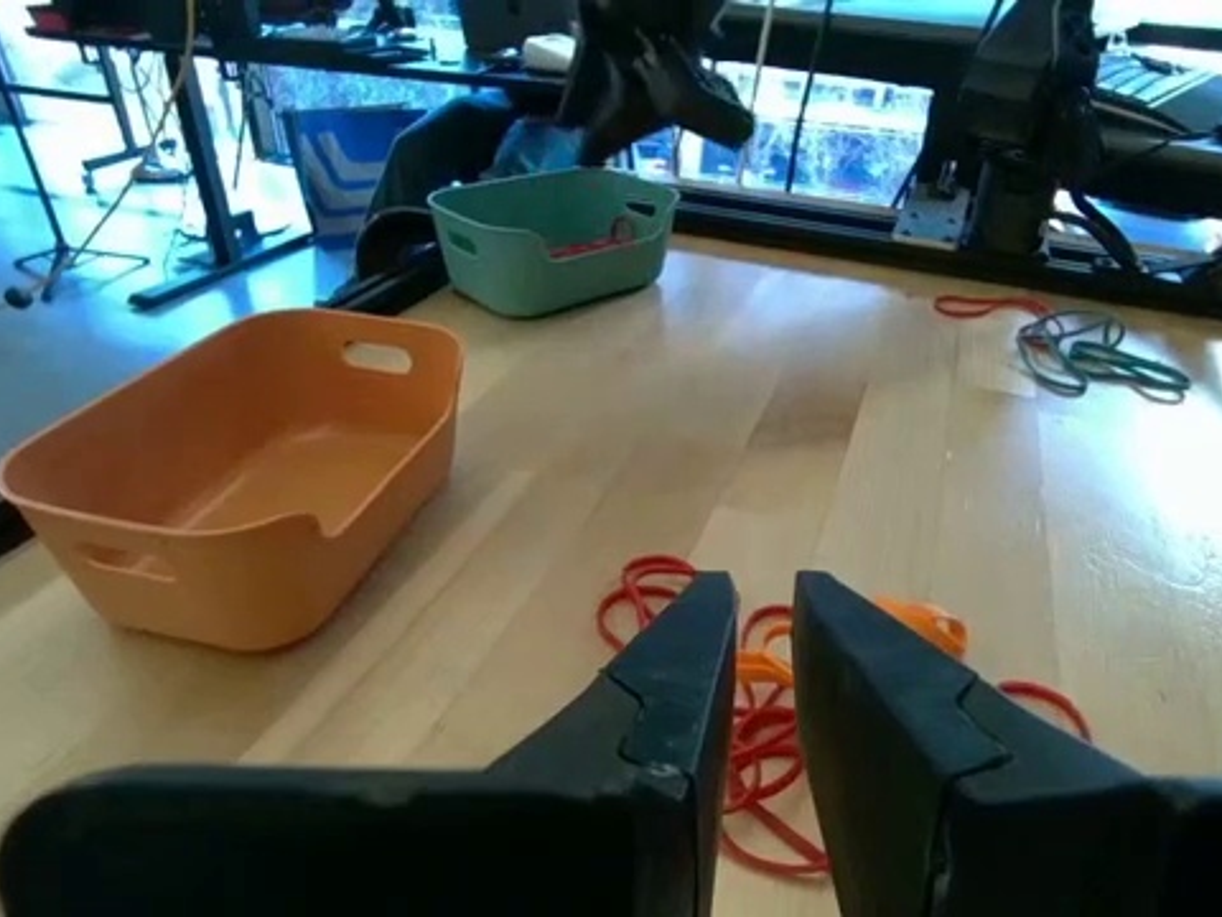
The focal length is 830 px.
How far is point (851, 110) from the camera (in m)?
0.95
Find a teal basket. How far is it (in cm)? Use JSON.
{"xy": [505, 250], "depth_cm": 48.6}
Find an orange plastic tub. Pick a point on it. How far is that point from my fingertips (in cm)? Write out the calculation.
Where the fingertips would meet: at (756, 610), depth: about 11.0 cm
Orange plastic tub: at (217, 495), depth: about 33.4 cm
Ahead = object depth - fingertip depth = 33.4 - 11.0 = 22.4 cm
Right of the fingertips: about -19.8 cm
Down from the fingertips: about -0.7 cm
Total distance = sqrt(ahead^2 + right^2 + down^2) = sqrt(22.4^2 + (-19.8)^2 + (-0.7)^2) = 29.9 cm
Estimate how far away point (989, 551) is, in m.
0.34
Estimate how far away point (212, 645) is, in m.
0.26
